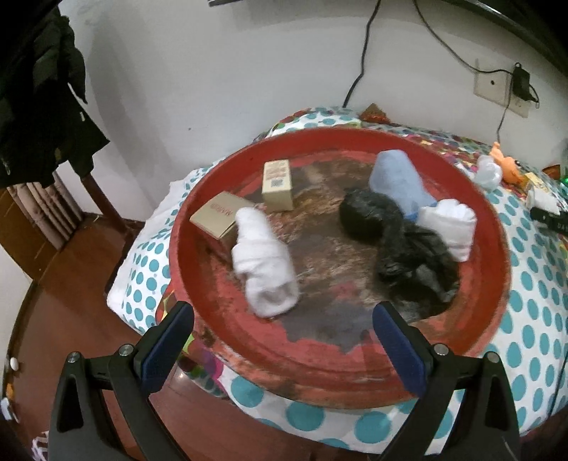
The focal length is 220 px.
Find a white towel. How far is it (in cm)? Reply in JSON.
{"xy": [261, 258], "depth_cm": 13.8}
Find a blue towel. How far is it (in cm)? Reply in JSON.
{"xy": [395, 178], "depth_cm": 19.4}
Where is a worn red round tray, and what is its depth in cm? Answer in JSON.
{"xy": [314, 354], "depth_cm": 13.4}
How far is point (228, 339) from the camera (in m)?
0.138
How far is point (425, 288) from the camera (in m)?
0.130
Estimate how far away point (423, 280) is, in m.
0.130
